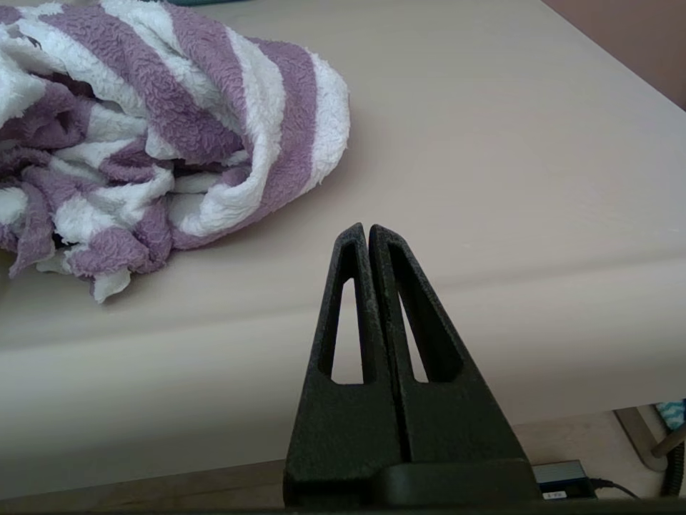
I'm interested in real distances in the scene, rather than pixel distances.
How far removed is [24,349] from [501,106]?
0.287 m

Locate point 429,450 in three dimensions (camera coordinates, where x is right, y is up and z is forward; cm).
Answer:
(1.3, -2.9, 6.9)

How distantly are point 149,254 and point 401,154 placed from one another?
0.146 metres

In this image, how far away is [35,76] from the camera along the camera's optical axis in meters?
0.197

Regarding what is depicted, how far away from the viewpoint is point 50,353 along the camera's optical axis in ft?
0.614

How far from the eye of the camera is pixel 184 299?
20.4 cm

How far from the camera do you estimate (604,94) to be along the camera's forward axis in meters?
0.293

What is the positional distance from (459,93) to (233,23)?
213 millimetres

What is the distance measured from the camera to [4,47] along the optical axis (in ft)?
0.600

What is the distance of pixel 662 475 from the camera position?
3.143ft

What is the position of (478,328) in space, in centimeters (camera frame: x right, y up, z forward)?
(5.5, -2.9, 18.8)

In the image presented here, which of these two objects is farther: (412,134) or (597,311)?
(412,134)

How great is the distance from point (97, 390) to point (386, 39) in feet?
1.015

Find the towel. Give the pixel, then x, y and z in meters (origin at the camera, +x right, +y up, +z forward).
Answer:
[121, 142], at (-0.104, 0.054, 0.213)

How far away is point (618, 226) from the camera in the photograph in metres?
0.219

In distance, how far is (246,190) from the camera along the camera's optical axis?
0.639ft

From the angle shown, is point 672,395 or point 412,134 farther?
point 412,134

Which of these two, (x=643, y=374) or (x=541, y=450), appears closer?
(x=643, y=374)
